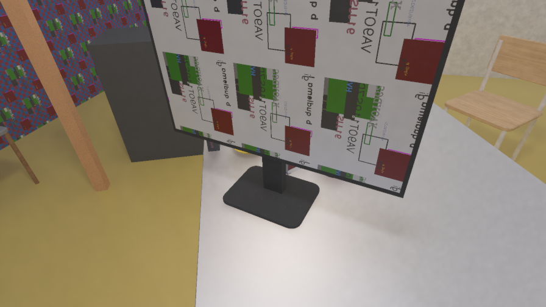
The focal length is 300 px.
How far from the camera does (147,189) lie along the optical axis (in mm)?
2088

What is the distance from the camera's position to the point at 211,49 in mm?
626

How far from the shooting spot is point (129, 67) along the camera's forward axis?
194.2 cm

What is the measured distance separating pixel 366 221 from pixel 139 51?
5.880 feet

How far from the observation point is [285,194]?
77.8 cm

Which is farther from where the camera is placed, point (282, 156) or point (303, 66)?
point (282, 156)

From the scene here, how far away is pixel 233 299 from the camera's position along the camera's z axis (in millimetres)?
561

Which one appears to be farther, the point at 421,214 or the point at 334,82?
the point at 421,214

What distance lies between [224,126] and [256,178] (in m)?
0.186

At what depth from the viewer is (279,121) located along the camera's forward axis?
0.643 metres

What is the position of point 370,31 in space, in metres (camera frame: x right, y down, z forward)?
(0.152, -0.190, 0.464)

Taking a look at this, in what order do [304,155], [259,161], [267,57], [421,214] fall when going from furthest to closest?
[259,161]
[421,214]
[304,155]
[267,57]

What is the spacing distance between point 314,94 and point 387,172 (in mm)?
209

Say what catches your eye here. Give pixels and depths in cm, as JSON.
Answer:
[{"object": "monitor", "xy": [304, 88], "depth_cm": 57.2}]

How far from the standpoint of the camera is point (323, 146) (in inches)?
24.49

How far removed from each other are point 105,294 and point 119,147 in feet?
4.555

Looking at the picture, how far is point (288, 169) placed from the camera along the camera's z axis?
84.7cm

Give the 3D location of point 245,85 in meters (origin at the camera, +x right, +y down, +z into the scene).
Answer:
(-0.059, -0.145, 0.635)
